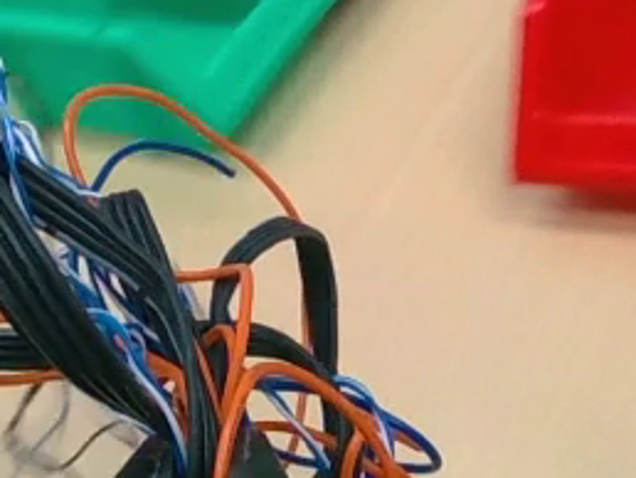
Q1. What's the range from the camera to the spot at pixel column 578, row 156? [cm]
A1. 38.5 centimeters

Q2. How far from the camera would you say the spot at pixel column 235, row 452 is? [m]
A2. 0.129 meters

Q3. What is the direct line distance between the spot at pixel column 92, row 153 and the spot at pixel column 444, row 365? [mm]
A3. 252 millimeters

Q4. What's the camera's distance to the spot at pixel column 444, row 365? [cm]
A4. 37.3 centimeters

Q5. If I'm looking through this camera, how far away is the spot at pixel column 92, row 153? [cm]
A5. 53.1 centimeters

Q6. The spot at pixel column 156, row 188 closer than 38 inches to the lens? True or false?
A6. true

